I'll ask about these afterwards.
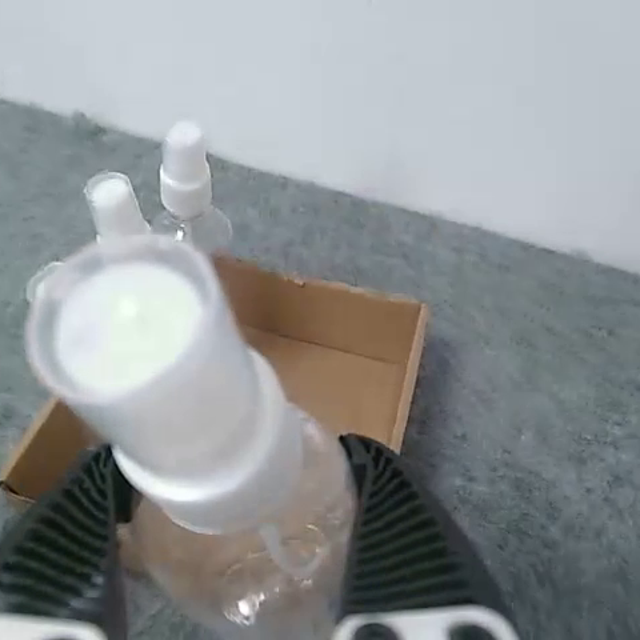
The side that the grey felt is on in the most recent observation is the right.
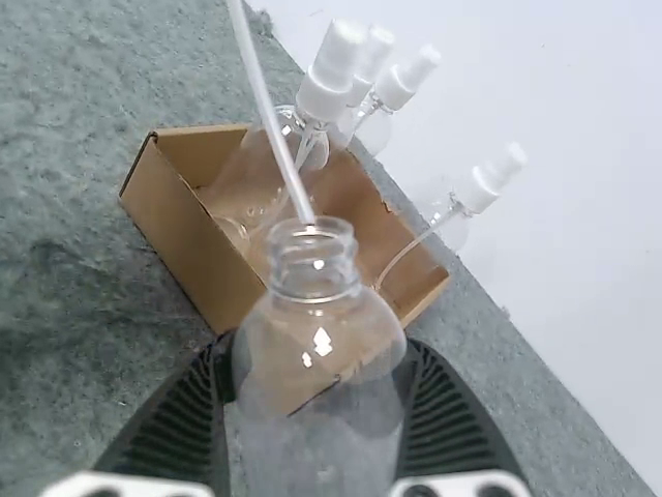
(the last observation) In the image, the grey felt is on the left.
